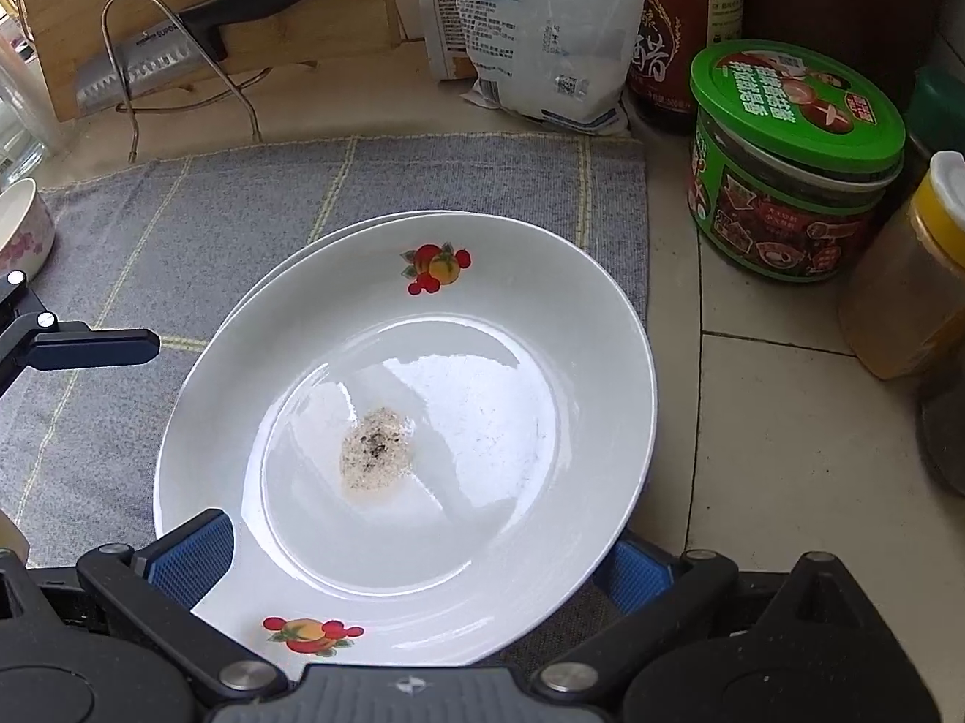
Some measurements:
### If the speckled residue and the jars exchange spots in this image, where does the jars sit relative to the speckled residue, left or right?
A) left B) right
A) left

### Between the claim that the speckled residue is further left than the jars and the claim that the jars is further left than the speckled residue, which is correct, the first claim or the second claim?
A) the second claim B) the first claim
B) the first claim

